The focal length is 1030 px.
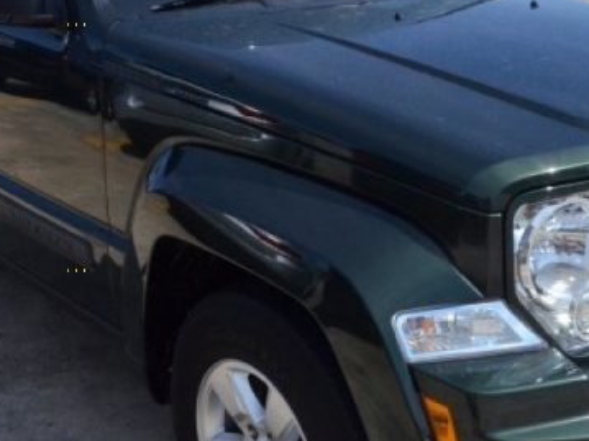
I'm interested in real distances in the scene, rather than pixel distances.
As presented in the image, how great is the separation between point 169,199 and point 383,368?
0.83m

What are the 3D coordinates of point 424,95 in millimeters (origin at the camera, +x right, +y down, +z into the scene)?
(293, -282, 2310)

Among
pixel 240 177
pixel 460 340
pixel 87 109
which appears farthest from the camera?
pixel 87 109

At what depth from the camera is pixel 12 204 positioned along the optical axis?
3544 millimetres

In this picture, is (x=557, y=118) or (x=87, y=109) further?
(x=87, y=109)

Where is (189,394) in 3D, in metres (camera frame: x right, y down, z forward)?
(-0.27, 0.45, 2.70)

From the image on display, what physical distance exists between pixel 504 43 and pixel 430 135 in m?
0.74

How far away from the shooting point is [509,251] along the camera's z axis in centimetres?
201

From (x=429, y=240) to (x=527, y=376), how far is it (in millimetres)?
330

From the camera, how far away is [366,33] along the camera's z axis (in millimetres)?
2782

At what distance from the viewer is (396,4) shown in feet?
10.3

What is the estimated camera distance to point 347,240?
2115mm

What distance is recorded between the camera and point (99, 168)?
118 inches

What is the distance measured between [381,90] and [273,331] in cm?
60

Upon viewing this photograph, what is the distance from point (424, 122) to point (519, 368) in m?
0.56

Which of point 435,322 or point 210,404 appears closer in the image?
point 435,322

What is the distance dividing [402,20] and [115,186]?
3.08ft

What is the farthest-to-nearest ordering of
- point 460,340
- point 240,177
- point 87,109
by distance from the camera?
point 87,109, point 240,177, point 460,340

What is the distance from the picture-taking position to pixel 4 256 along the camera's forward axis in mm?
3764

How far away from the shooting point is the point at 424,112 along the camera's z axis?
222cm

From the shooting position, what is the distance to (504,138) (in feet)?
6.86

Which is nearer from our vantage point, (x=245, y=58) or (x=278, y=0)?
(x=245, y=58)

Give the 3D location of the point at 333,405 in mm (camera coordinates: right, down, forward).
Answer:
(84, 389, 2184)
